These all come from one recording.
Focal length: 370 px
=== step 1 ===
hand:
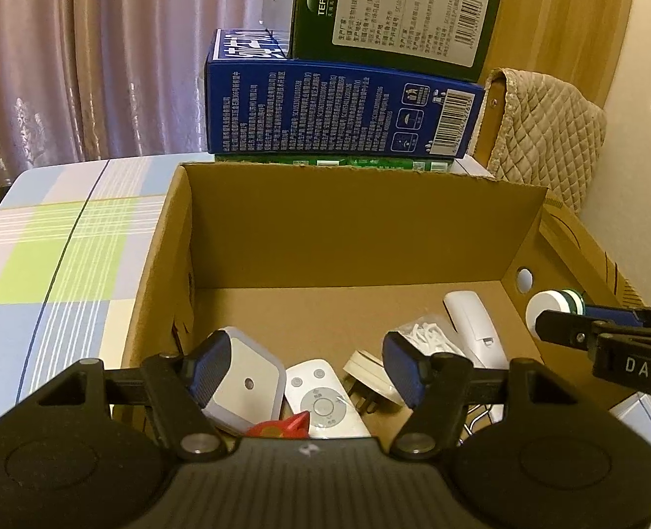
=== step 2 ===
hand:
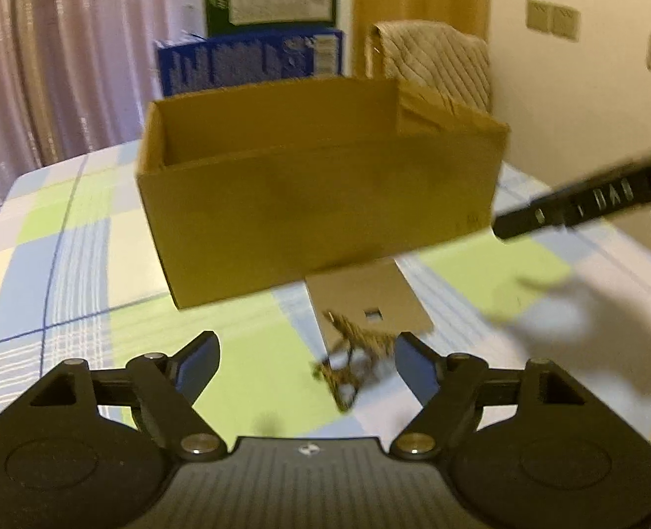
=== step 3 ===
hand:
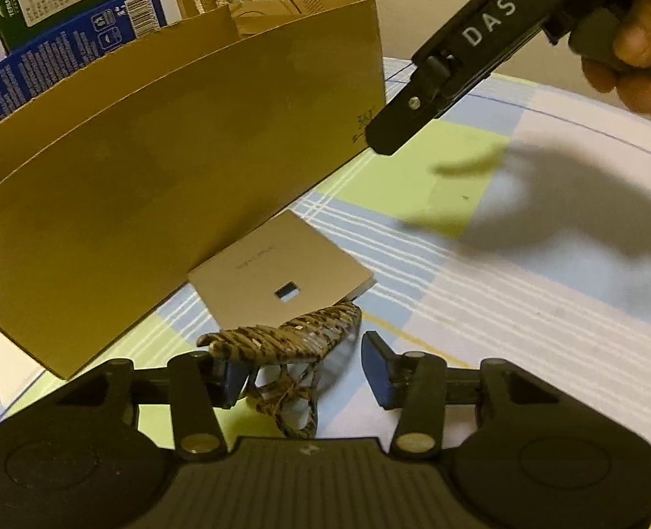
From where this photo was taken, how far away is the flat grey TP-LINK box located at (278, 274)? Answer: ~21.7 cm
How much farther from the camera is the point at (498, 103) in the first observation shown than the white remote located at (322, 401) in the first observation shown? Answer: ~30.7 cm
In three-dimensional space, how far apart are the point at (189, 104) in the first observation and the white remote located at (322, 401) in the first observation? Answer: ~124.9 cm
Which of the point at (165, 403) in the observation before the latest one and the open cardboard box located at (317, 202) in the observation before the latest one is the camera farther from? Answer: the open cardboard box located at (317, 202) in the observation before the latest one
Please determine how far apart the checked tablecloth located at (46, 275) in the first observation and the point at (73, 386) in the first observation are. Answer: ~31.6 cm
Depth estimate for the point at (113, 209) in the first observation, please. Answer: ~39.3 cm
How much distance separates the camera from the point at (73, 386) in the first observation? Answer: ~7.5 cm
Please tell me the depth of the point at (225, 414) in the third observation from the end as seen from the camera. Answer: ~20.0 cm
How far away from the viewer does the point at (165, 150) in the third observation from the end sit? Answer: ~127.3 cm
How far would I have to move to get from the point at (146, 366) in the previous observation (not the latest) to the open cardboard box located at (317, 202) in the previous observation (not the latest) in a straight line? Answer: ~21.1 cm
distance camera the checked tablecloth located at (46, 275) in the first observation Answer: ~30.0 cm
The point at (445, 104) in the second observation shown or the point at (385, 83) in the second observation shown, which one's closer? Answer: the point at (445, 104) in the second observation shown
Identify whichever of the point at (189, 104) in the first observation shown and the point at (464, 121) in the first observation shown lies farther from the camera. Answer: the point at (189, 104) in the first observation shown
